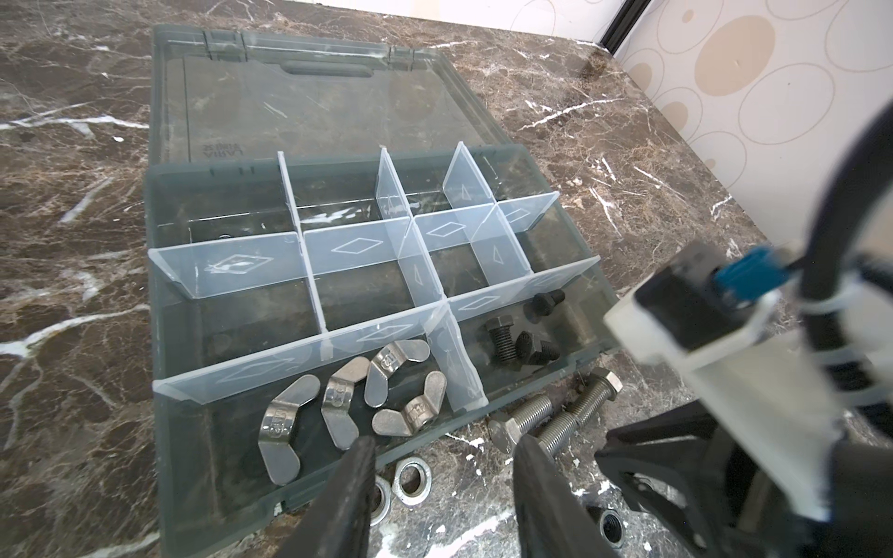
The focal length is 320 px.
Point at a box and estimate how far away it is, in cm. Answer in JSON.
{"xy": [203, 464], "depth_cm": 16.8}
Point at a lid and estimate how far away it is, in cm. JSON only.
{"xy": [309, 110], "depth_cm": 31.6}
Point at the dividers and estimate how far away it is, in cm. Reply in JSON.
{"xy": [357, 247], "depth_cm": 22.3}
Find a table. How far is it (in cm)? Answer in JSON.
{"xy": [72, 386], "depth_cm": 17.3}
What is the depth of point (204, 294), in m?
0.203
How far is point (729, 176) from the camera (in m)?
0.556
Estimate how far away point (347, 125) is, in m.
0.323
